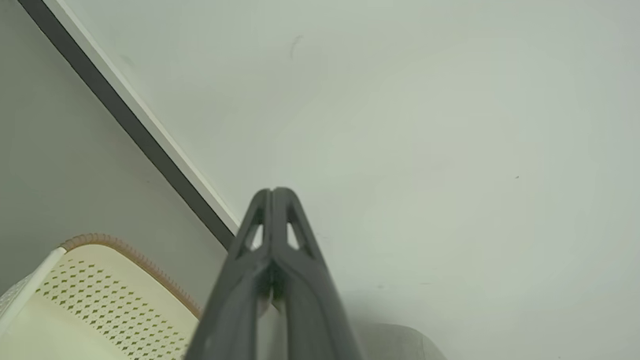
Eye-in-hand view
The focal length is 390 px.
I'd like to know which is nearer the camera: pixel (x=297, y=7) or pixel (x=333, y=152).
Answer: pixel (x=297, y=7)
0.3 m — is pixel (x=45, y=104) closer than that to the camera?
Answer: nope
How far off is pixel (x=417, y=94) from whoever took this picture? Roughly is fine.
Answer: 0.63 m
How far into the scene is pixel (x=615, y=159), counting from the camera? Roughly is fine.
Answer: 0.68 m
Compute the depth of pixel (x=151, y=85) in camera coordinates. Roughly is fine.
Answer: 0.63 m
Let me know the depth of pixel (x=401, y=180). Roughly is fine.
Answer: 0.72 m
